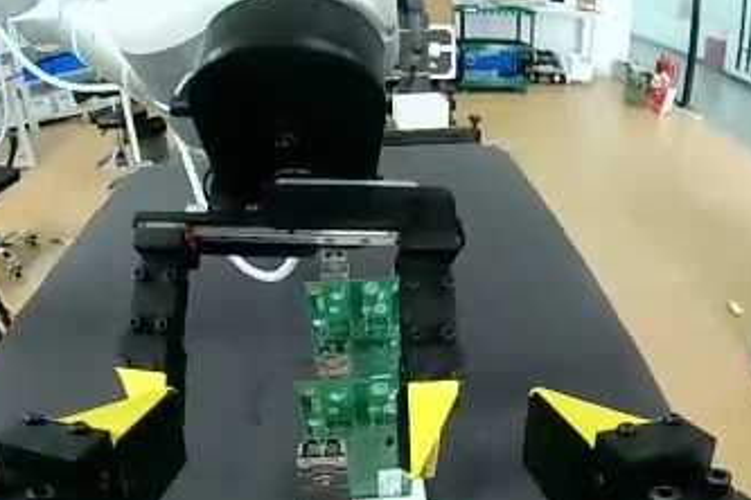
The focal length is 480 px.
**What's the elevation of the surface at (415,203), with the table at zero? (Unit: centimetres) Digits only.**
22.3

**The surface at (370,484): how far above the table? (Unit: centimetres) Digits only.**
5.0

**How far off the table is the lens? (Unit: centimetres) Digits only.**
31.2

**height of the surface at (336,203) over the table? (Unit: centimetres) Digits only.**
22.5

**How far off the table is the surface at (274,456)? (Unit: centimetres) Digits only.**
0.0

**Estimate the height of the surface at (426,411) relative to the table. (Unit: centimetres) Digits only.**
17.7

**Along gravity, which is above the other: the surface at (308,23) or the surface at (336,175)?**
surface at (308,23)

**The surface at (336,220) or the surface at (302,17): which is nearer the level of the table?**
surface at (336,220)

